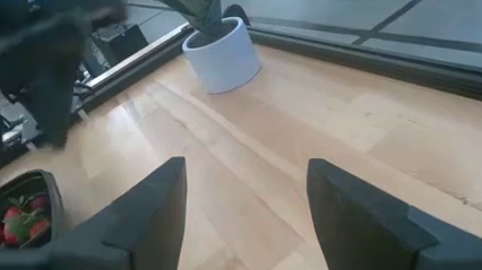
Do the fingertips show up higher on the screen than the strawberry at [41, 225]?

Yes.

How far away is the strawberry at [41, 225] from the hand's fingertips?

My estimate: 36.8 centimeters.

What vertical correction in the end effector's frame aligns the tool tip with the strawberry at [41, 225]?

It's 19.5 centimeters down in the gripper's frame.

